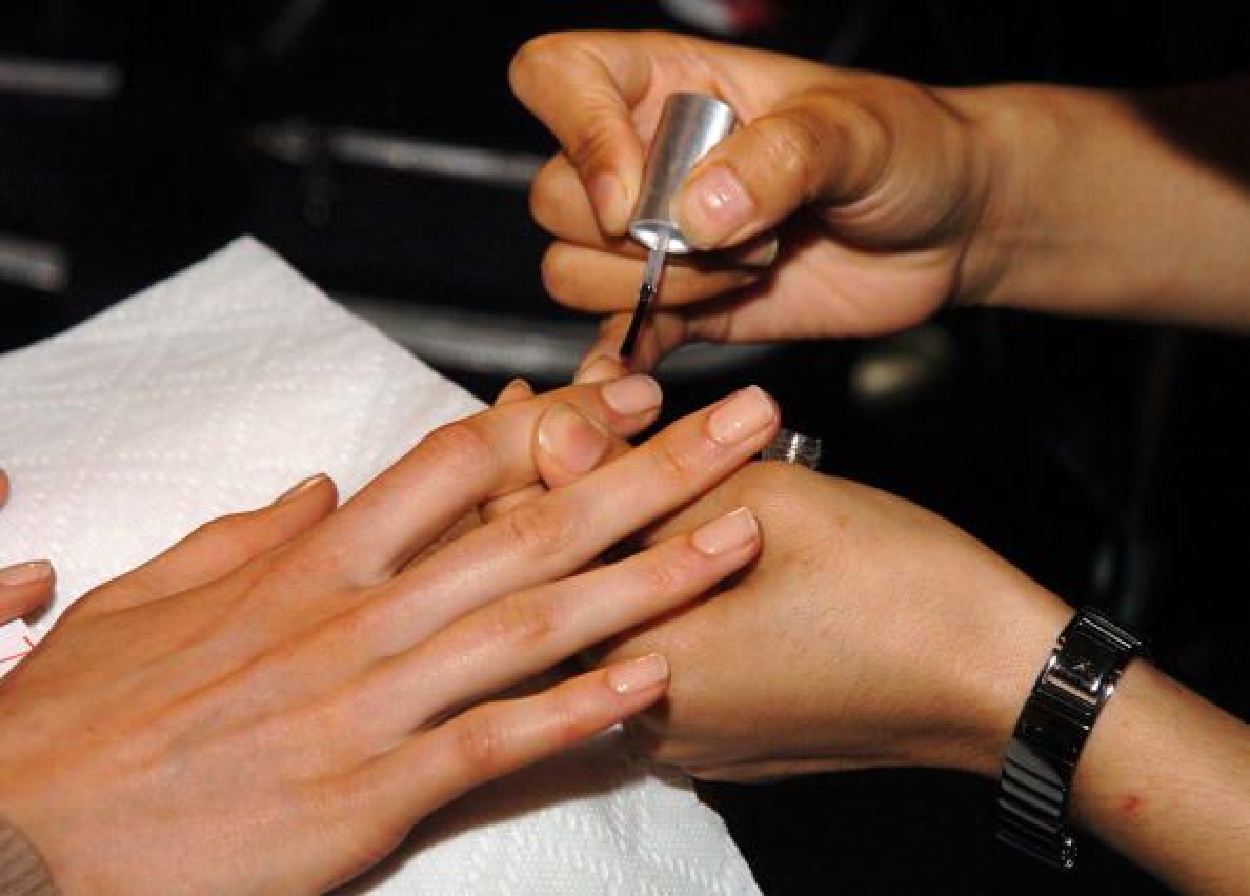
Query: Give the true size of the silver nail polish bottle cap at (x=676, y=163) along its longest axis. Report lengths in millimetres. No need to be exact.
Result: 32 millimeters.
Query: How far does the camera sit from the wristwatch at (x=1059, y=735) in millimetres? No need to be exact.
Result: 373 millimeters.
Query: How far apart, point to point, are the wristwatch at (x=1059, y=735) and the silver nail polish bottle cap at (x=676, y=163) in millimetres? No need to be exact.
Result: 131 millimeters.
